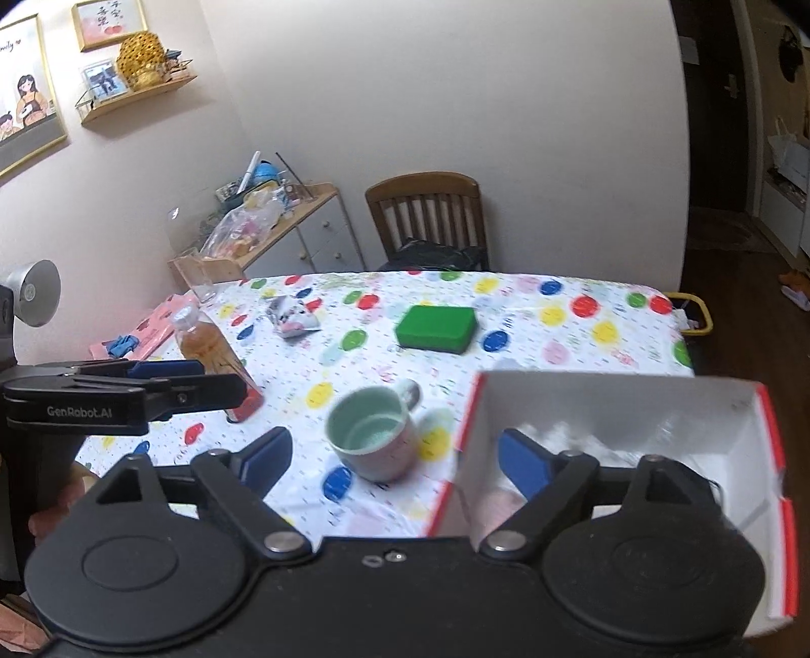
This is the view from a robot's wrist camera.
Q: What is the depth value of the green sponge? [centimeters]
A: 51.0
Q: What's the real length of the green sponge, longest dimension? [centimeters]
A: 10.9
